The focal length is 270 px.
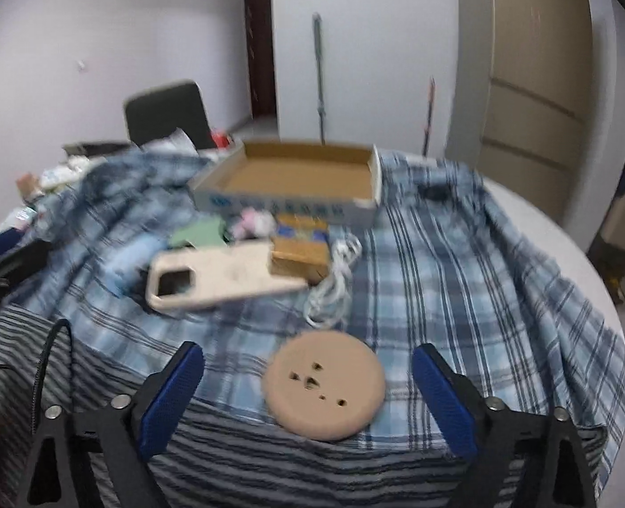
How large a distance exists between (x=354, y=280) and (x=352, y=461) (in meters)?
0.167

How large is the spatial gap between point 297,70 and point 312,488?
1.552 m

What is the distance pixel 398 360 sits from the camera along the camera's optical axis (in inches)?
7.41

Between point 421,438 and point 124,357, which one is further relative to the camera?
point 124,357

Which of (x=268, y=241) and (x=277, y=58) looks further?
(x=277, y=58)

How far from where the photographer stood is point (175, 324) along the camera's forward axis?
0.693 ft

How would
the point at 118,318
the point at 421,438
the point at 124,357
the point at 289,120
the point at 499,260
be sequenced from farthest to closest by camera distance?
1. the point at 289,120
2. the point at 499,260
3. the point at 118,318
4. the point at 124,357
5. the point at 421,438

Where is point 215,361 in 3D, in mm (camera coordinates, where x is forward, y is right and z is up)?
(187, -74, -81)

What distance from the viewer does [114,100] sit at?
1388 millimetres

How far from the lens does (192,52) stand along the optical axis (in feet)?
6.908

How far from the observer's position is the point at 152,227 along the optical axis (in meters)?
0.334

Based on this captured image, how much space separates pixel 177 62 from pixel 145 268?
109.82 inches

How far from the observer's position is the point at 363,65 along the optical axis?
1134 millimetres

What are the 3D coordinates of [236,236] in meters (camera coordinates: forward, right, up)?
(0.296, -0.084, 0.020)

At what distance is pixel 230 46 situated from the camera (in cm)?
276.3

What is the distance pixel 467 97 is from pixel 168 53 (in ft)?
8.140

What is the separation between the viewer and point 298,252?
0.240 metres

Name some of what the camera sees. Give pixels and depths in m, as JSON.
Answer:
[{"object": "tan round disc", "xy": [323, 385], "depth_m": 0.162}, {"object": "plaid cloth", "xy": [462, 274], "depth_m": 0.261}, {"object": "empty cardboard box", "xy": [289, 181], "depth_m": 0.407}]
